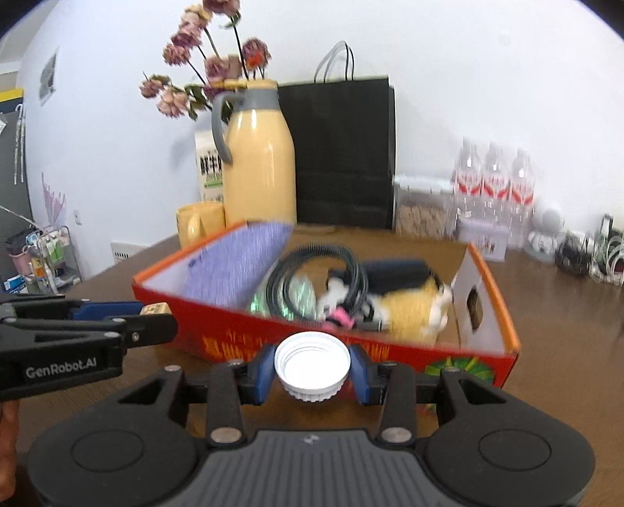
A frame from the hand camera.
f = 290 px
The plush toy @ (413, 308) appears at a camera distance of 22.6 centimetres.
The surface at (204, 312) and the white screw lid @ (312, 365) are 12.2 centimetres apart.
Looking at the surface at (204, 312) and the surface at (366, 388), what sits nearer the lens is the surface at (366, 388).
